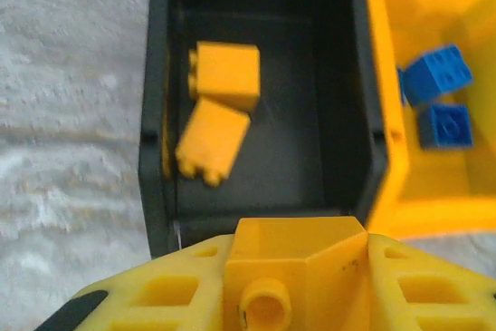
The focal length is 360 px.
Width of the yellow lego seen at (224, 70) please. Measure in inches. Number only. 1.7
